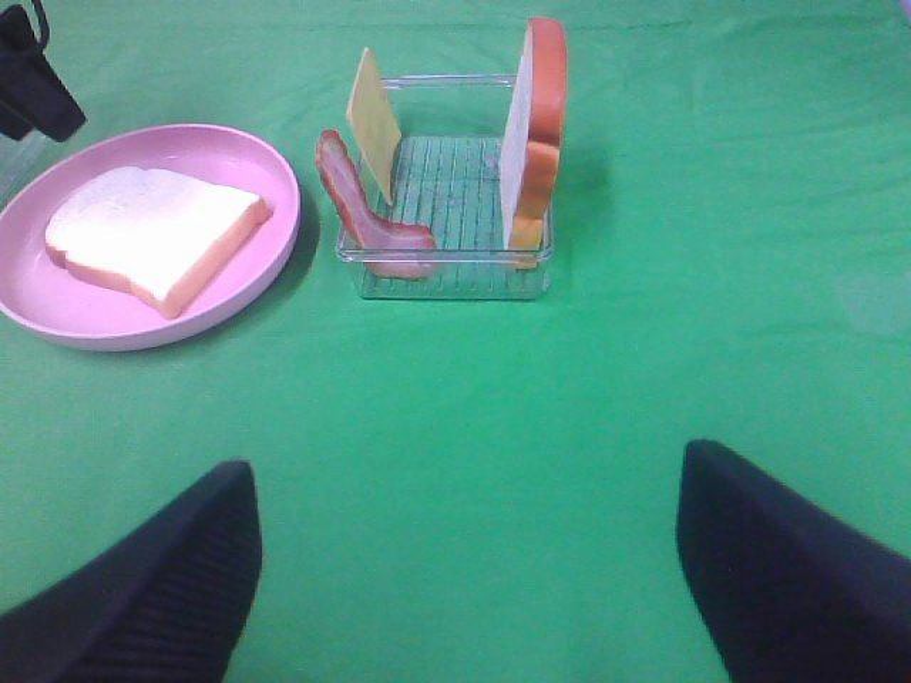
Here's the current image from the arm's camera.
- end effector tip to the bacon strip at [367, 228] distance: 0.364m
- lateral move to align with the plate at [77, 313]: left: 0.241m
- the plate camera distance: 0.462m
